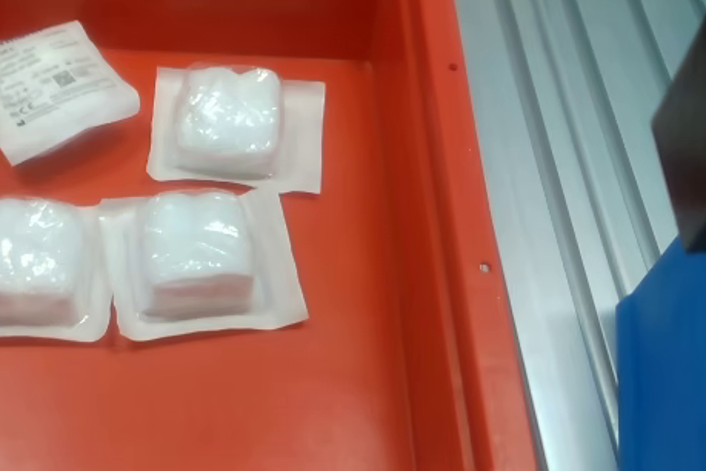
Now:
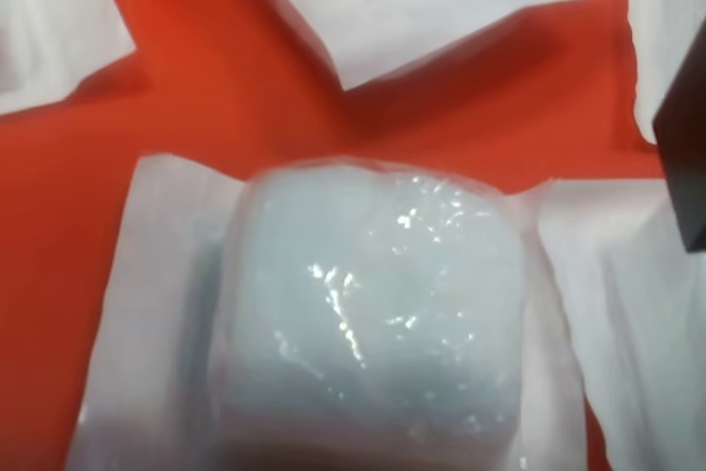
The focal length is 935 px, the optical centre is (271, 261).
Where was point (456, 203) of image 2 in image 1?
[51, 212]
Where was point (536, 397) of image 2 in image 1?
[92, 285]
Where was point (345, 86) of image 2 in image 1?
[12, 164]
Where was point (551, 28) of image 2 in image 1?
[119, 128]
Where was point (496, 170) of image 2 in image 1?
[88, 195]
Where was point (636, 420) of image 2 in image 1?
[128, 290]
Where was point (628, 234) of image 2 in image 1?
[131, 220]
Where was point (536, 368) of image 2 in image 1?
[93, 274]
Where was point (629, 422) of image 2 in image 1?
[126, 291]
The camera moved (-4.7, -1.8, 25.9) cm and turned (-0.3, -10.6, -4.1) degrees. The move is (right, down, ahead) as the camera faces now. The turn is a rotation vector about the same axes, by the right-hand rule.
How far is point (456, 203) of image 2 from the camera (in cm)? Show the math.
Same point in image 1: (51, 212)
Lens distortion: small
Without the rotation = (51, 212) rotated by (0.3, 10.6, 4.1) degrees = (232, 199)
Shift in x = 232 - 456 = -224 px
Pixels from centre = 232 - 271 = -39 px
Depth = (focal length * move right - pixels from centre * move ahead) / shift = (935 * (-4.7) - (-39) * 25.9) / (-224) = (-4394.5 - (-1010.1)) / (-224) = -3384.4 / (-224) = 15.1 cm
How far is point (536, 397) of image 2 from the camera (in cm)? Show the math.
Same point in image 1: (92, 285)
Lens distortion: small
Without the rotation = (92, 285) rotated by (0.3, 10.6, 4.1) degrees = (266, 273)
Shift in x = 266 - 536 = -270 px
Pixels from centre = 266 - 271 = -5 px
Depth = (focal length * move right - pixels from centre * move ahead) / shift = (935 * (-4.7) - (-5) * 25.9) / (-270) = (-4394.5 - (-129.5)) / (-270) = -4265 / (-270) = 15.8 cm
